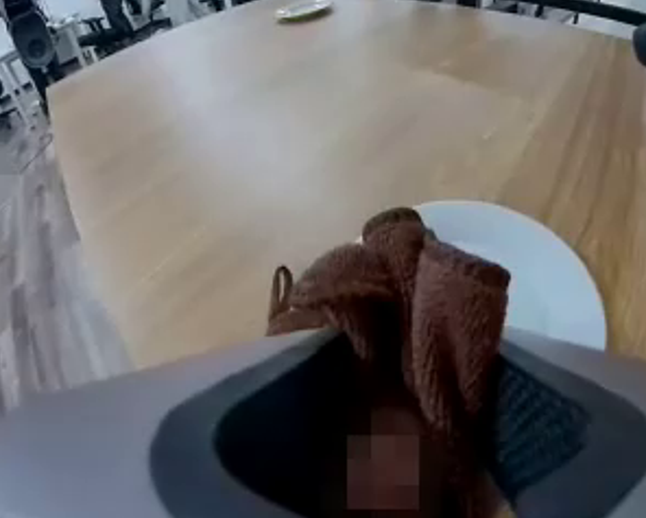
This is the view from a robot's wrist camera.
Q1. Is the plate at pixel 553,274 more remote from the camera than the small dish at pixel 304,12? True or false?
A1. false

Q2. The point at 339,14 from the plate at pixel 553,274, distance?
A2. 71.7 centimeters

Q3. I want to know how far the point at 352,79 is from the camera.
A3. 37.4 centimeters

Q4. So how much further back is the point at 339,14 than the point at 585,274, then?
A4. 44.4 centimeters

